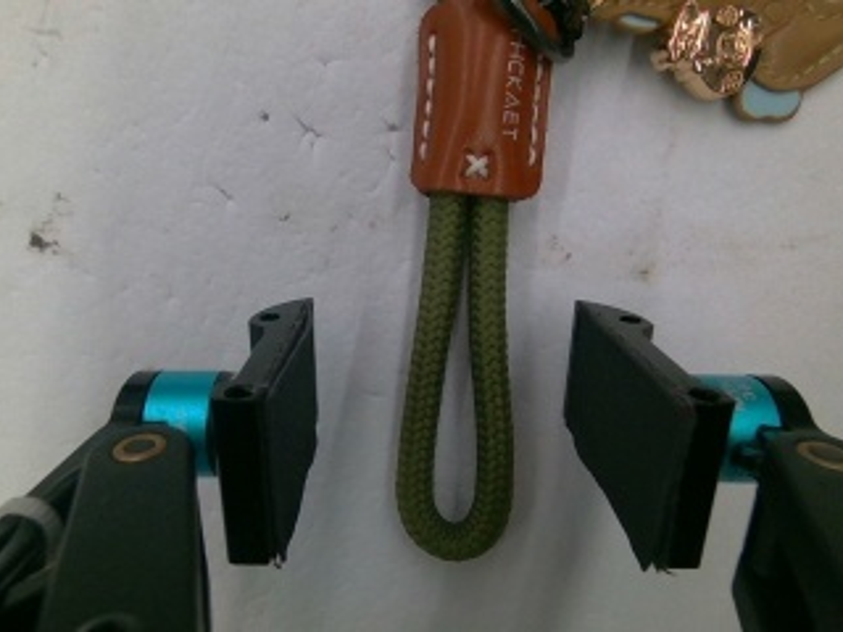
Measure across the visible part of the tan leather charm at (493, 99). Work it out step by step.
Physical span ≈ 2.3 cm
Opposite edges: (419, 95), (547, 103)
Span in the image = √((547 - 419)² + (103 - 95)²) = 128 px
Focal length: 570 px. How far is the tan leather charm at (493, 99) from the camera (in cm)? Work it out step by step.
Depth = focal length × physical span / span in the image = 570 × 2.3 / 128 = 10.2 cm
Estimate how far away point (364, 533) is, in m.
0.114
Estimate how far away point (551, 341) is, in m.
0.111
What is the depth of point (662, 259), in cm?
10.9
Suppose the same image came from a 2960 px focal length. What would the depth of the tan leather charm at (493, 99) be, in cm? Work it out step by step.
Depth = focal length × physical span / span in the image = 2960 × 2.3 / 128 = 53.2 cm
